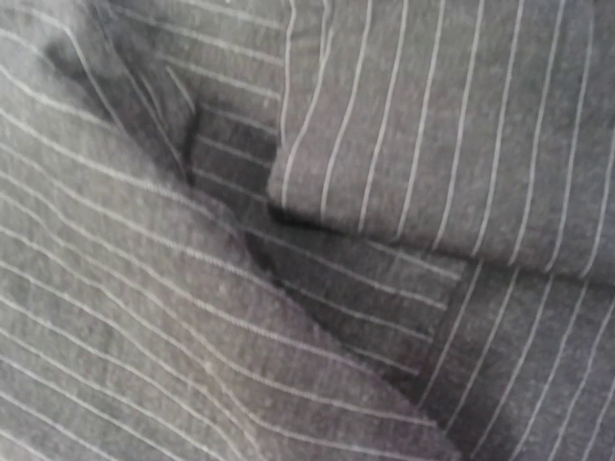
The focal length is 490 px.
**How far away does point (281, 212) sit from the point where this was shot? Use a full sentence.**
From the viewpoint of this photo, point (281, 212) is 6.2 in away.

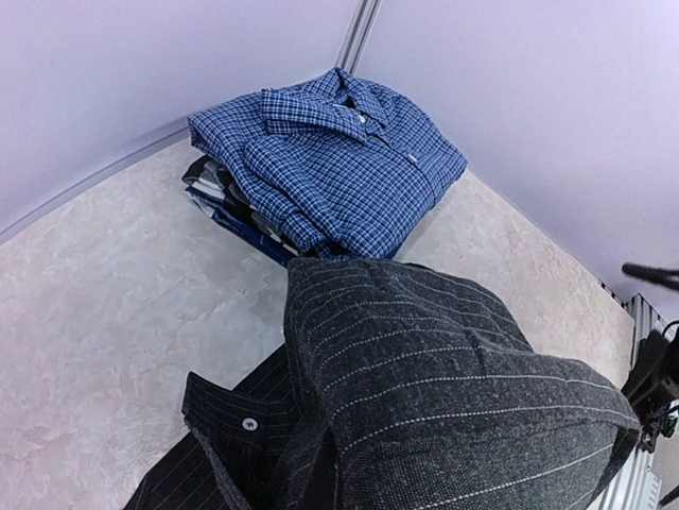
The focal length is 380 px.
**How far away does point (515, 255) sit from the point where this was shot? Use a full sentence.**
From the viewpoint of this photo, point (515, 255) is 19.8 in away.

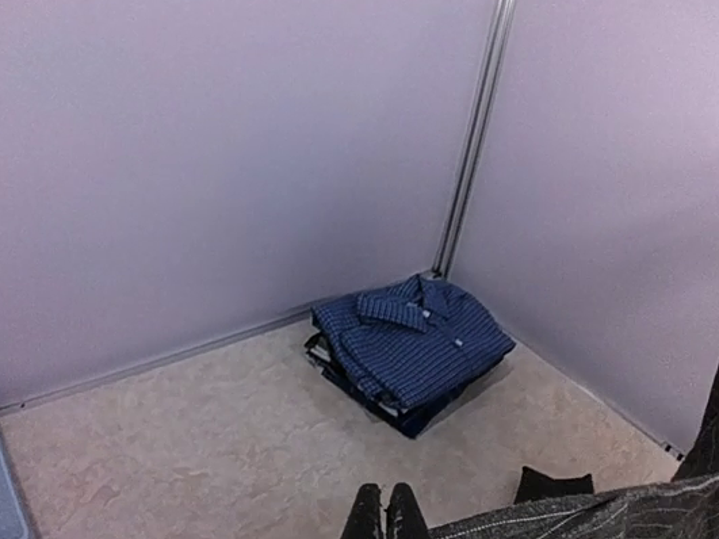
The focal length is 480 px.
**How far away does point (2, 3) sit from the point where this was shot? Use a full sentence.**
From the viewpoint of this photo, point (2, 3) is 14.3 in away.

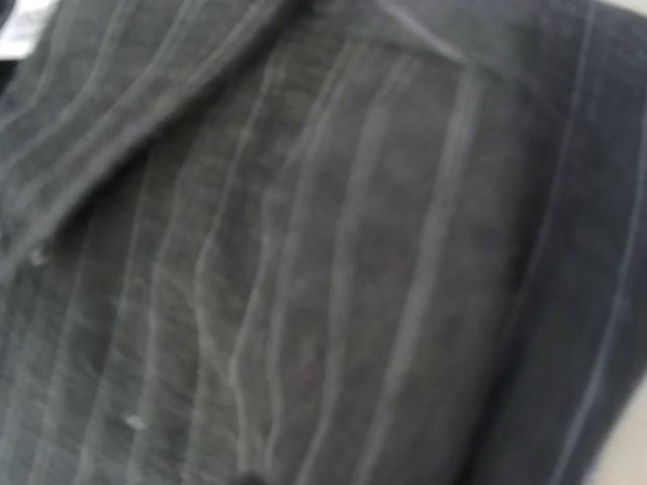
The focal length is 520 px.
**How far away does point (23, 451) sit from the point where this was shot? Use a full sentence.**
From the viewpoint of this photo, point (23, 451) is 4.3 in away.

